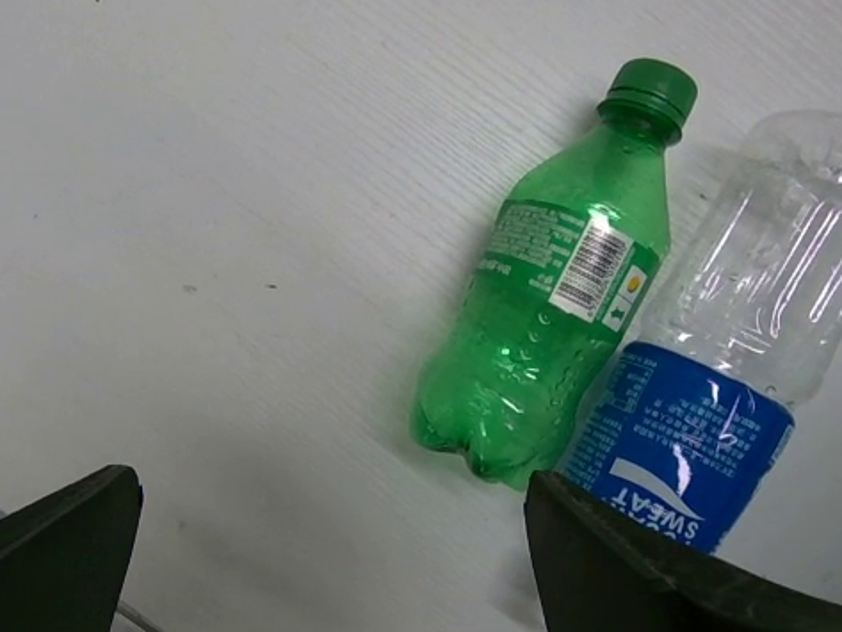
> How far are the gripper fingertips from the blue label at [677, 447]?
14.9cm
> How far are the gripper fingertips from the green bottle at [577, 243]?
13.3cm
